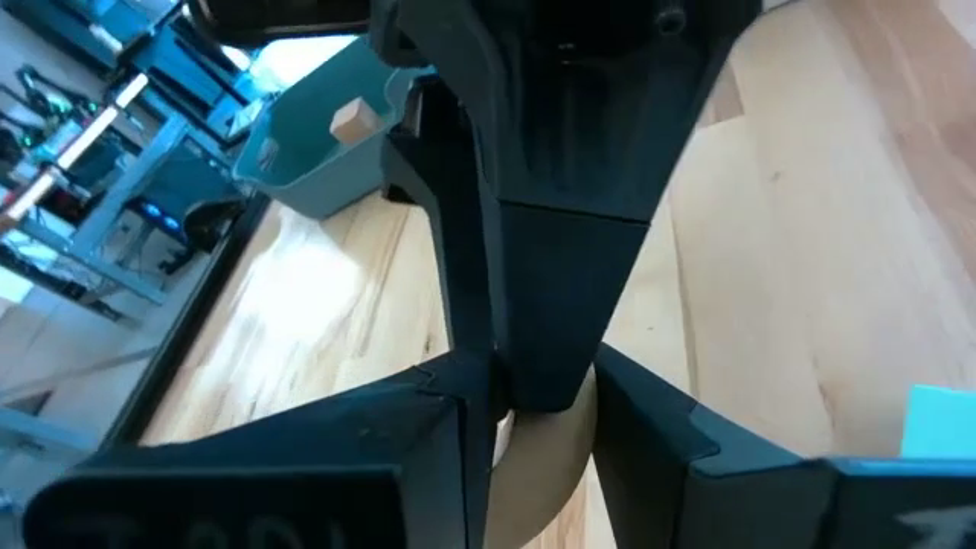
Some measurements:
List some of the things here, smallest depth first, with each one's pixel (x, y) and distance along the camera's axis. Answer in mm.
cyan sticky note: [940, 423], 137 mm
wooden block: [354, 121], 422 mm
teal plastic bin: [290, 154], 498 mm

